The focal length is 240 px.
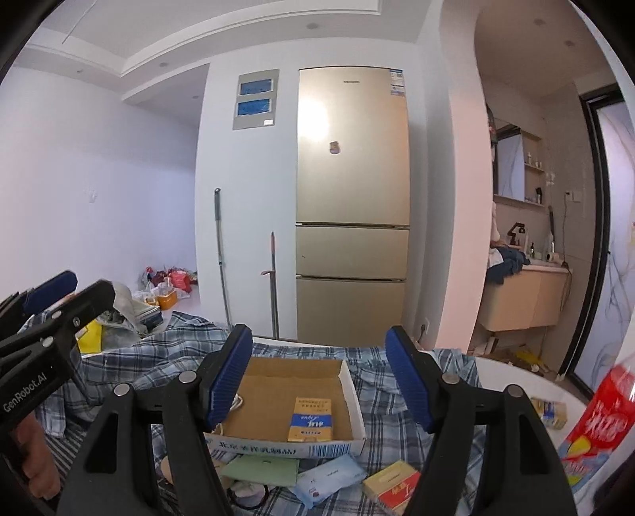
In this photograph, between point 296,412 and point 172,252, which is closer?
point 296,412

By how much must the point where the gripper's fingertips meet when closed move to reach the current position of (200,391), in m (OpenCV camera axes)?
(-0.041, 0.007, -0.060)

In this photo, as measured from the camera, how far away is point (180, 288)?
268.7 cm

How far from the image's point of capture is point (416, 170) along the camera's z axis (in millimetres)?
1452

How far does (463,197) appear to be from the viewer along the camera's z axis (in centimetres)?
103.3

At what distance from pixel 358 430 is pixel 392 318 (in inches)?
36.88

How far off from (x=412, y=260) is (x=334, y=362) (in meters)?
1.354

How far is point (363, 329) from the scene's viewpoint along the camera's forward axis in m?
1.163

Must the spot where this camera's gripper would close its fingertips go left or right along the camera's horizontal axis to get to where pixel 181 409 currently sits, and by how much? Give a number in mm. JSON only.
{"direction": "left", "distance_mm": 43}

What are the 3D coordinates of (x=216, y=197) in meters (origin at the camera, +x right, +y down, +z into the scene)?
(-0.735, -0.495, 1.645)

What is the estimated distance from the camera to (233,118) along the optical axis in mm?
1513

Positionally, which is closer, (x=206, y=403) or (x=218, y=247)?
(x=206, y=403)

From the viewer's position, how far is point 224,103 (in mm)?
1489

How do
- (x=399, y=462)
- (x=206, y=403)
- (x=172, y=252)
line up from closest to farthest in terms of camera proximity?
1. (x=206, y=403)
2. (x=399, y=462)
3. (x=172, y=252)

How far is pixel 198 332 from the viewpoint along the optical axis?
48.9 cm

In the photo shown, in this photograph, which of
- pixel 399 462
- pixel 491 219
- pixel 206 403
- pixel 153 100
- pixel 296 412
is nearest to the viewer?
pixel 206 403

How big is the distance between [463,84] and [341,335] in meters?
1.540

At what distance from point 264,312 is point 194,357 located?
1.418 metres

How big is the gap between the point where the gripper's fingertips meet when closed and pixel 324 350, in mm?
392

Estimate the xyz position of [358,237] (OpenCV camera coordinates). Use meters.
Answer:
(0.188, -0.125, 1.078)

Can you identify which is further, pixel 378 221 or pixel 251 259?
pixel 251 259

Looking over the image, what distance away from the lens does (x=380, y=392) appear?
361mm

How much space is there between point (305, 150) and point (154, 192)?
2.581 meters

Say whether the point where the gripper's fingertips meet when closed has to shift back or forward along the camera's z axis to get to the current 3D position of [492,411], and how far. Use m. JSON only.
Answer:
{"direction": "back", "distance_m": 0.073}

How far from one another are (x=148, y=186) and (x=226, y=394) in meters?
3.310

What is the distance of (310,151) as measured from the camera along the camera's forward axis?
3.372 ft

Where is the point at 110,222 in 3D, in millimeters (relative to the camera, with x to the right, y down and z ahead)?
(-2237, -467, 1911)
